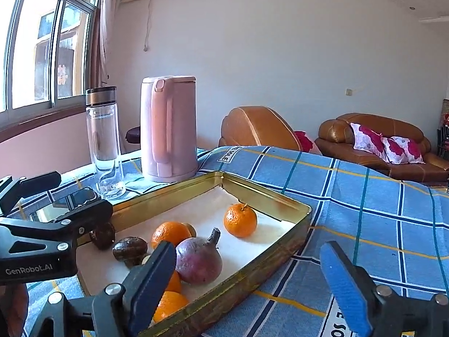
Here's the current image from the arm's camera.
(1) Suppose the image is rotated 180 degrees. Which of the tall pink plastic jug at <168, 99> or the orange at <239, 218> would end up nearer the top edge?
(A) the tall pink plastic jug
(B) the orange
Solution: B
(2) Is this statement true or false: the tall pink plastic jug at <168, 99> is not to the right of the orange at <239, 218>?
(A) true
(B) false
Solution: A
(3) Taking error as where the robot ended minus where it should be, in image x increasing rightward: if it should be at the orange at <239, 218> but ended at the tall pink plastic jug at <168, 99>, is the error negative or positive?
(A) negative
(B) positive
Solution: A
(4) Which of the tall pink plastic jug at <168, 99> or the orange at <239, 218> sits with a smaller gap to the image's lower border?
(A) the tall pink plastic jug
(B) the orange
Solution: B
